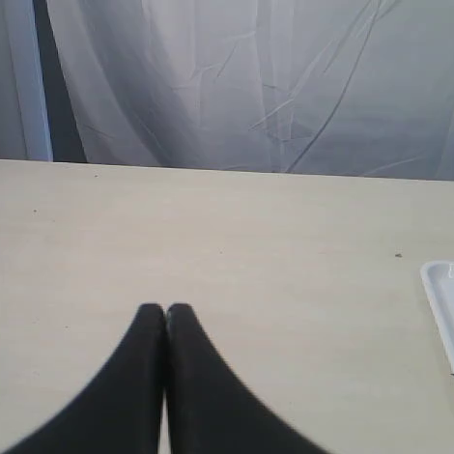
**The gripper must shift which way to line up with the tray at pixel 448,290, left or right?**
Right

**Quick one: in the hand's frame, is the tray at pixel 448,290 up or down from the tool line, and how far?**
15.5 centimetres down

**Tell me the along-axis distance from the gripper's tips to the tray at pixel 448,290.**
29.2 centimetres

